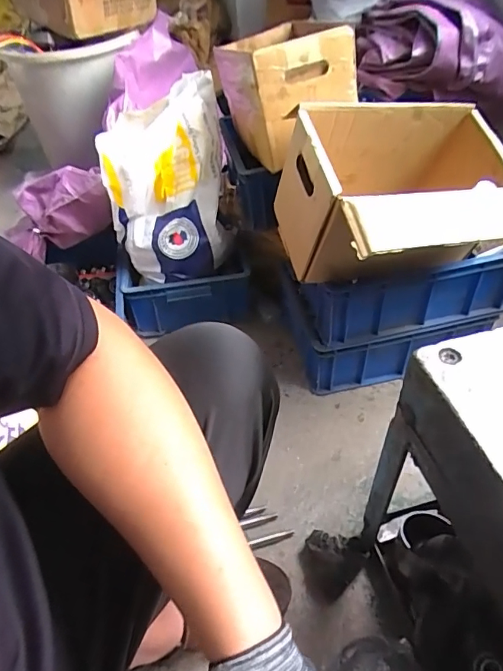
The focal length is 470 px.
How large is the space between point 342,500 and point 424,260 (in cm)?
42.6

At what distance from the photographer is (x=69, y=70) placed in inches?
47.72

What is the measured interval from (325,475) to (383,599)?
21.5 cm

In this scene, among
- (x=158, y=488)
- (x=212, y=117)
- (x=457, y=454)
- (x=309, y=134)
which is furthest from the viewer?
(x=212, y=117)

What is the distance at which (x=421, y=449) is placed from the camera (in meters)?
0.507

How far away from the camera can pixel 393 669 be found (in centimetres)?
60.9

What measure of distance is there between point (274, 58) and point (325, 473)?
2.325 ft

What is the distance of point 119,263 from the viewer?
110.4cm

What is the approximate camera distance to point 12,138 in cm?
193.7

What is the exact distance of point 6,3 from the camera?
2.174 metres

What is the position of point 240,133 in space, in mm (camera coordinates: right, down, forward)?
(-23, -418, 987)

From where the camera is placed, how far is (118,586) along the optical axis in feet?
1.349

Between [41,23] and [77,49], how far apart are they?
11.0 centimetres

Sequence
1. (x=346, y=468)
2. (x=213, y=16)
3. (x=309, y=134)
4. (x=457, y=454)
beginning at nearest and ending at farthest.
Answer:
(x=457, y=454)
(x=309, y=134)
(x=346, y=468)
(x=213, y=16)

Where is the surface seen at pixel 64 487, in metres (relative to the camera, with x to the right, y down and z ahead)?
(-0.166, 0.135, 0.420)

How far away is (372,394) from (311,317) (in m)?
0.199

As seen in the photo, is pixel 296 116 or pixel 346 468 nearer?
pixel 296 116

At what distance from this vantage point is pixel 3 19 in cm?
219.0

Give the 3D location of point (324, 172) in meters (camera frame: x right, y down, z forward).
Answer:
(0.099, -0.221, 0.647)

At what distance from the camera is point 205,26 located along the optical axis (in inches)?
63.48

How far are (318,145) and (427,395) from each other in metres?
0.393

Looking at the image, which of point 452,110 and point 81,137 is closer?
point 452,110

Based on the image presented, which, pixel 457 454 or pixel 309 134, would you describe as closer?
pixel 457 454
